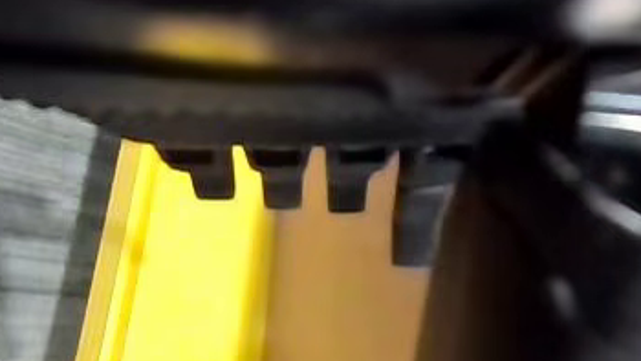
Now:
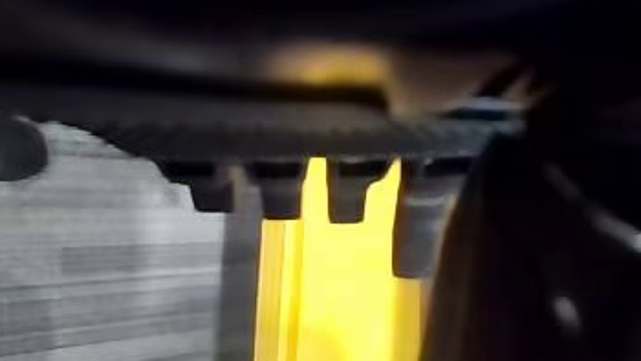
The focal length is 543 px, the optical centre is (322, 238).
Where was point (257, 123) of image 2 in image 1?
on the gripper
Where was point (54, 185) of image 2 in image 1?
out of view
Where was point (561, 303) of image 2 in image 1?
on the gripper
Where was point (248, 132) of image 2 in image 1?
on the gripper
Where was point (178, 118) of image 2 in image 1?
on the gripper
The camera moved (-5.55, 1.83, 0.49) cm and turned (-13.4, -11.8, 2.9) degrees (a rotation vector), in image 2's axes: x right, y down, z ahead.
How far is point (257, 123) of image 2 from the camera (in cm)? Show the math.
Same point in image 1: it moves with the camera, so can't triangulate
Depth by eye ~ 6.3 cm
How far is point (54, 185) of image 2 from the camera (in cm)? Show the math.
Same point in image 1: out of view, so can't triangulate
Depth by eye ~ 61.8 cm
